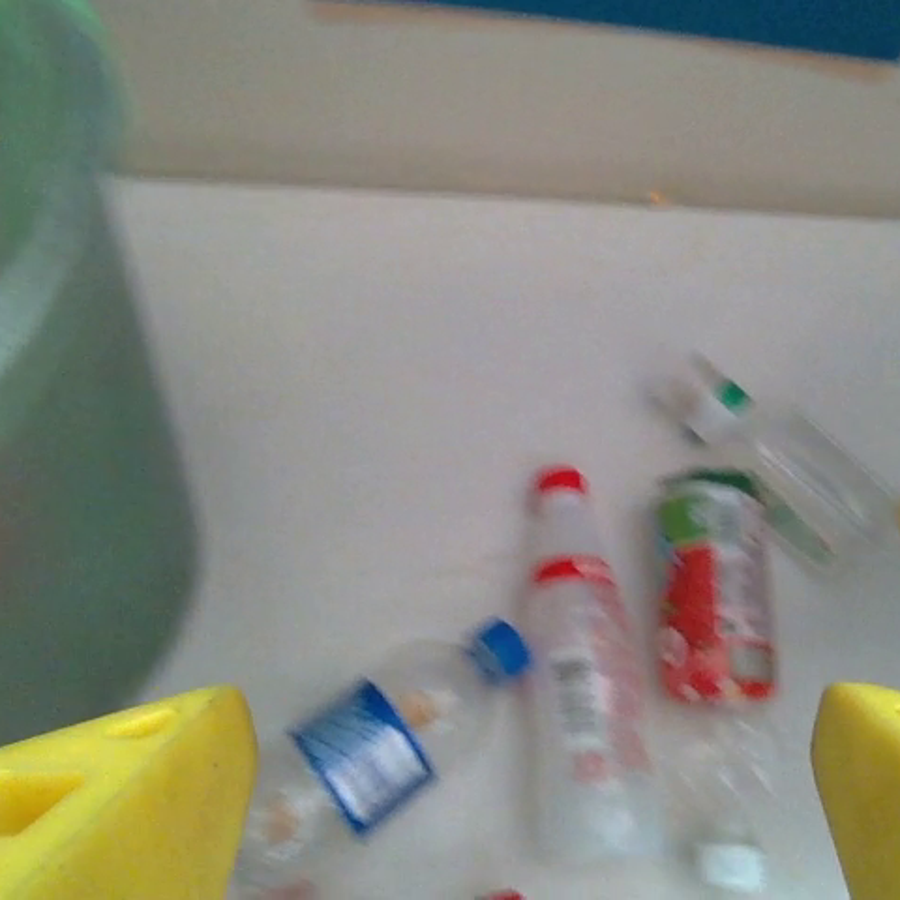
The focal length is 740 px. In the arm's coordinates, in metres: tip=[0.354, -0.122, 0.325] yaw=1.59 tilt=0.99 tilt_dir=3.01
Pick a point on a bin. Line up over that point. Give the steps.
Bin: pixel (32, 469)
Going straight down, the gripper lands at: (394, 832)
Error right in the image ~ -0.102 m
Error up in the image ~ 0.065 m
Image right, in the arm's axes = (cos(yaw), sin(yaw)) = (cos(1.59), sin(1.59)) = (-0.019, 1.000)
Image up, in the arm's axes = (-sin(yaw), cos(yaw)) = (-1.000, -0.019)
Move = error right * image right + error up * image up = -0.102 * (-0.019, 1.000) + 0.065 * (-1.000, -0.019) = (-0.063, -0.103) m
Target = tip + move = (0.354, -0.122) + (-0.063, -0.103) = (0.291, -0.225) m
Length of the move = sqrt((-0.063)**2 + (-0.103)**2) = 0.121 m
Already lined up (within 0.02 m)? 0.121 >= 0.02, so no
